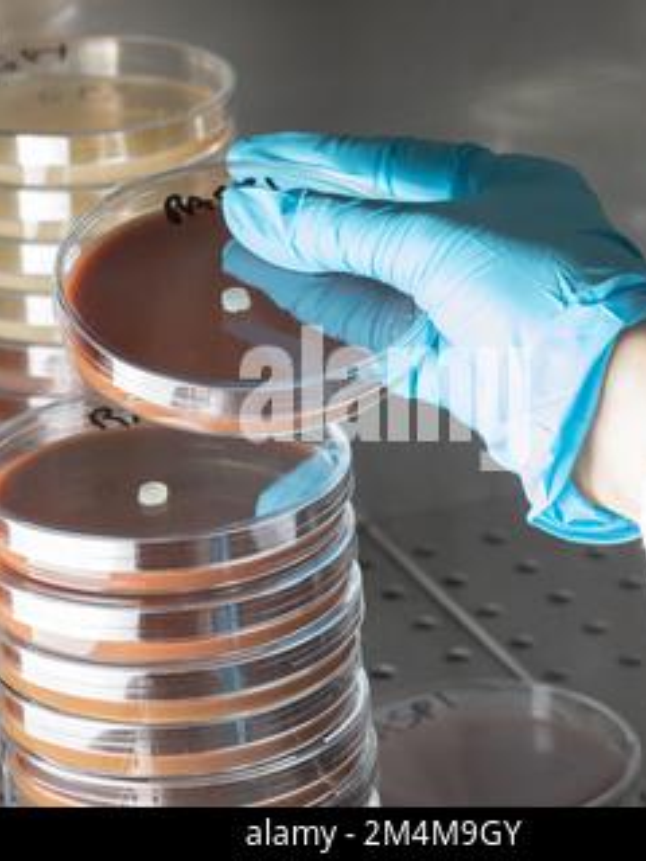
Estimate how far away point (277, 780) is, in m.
1.04
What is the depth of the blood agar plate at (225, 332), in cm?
98.7
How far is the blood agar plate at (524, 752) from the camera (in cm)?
112.6
